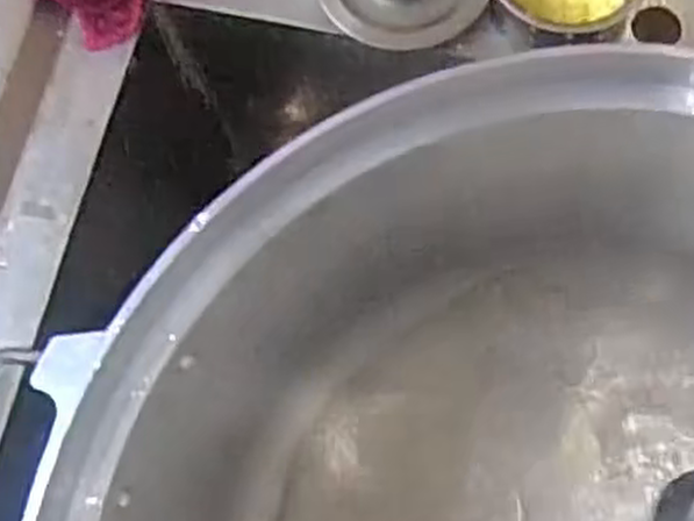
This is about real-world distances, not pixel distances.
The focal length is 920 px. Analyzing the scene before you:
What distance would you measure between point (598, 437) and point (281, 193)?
272mm

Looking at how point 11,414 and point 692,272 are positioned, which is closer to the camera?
point 11,414

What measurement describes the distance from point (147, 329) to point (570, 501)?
0.296 m

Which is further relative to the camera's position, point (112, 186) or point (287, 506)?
point (287, 506)

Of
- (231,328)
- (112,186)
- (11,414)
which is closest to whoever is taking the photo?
(11,414)

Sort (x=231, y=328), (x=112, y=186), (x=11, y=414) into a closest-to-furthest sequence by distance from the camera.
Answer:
(x=11, y=414), (x=112, y=186), (x=231, y=328)

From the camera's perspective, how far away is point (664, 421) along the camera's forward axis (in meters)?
0.563

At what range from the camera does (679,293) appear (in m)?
0.564

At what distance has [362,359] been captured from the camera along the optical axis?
57.5 cm

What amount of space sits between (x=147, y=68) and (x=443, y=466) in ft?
0.962

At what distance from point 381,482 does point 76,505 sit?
22.4 cm

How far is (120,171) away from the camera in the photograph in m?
0.462

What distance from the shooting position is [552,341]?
1.914 feet

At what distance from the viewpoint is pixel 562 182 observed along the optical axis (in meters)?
0.573

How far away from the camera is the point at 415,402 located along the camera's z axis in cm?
57.7

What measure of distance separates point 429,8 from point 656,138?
185mm

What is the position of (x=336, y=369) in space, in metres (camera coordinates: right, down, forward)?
(-0.006, 0.067, 0.570)

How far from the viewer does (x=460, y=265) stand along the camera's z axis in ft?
1.911

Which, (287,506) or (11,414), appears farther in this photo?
(287,506)

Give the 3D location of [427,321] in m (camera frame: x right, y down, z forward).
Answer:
(0.052, 0.039, 0.584)

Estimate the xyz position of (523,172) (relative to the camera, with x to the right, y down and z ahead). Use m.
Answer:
(0.113, -0.056, 0.574)

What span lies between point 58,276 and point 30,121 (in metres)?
0.082

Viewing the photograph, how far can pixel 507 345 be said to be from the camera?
585 mm
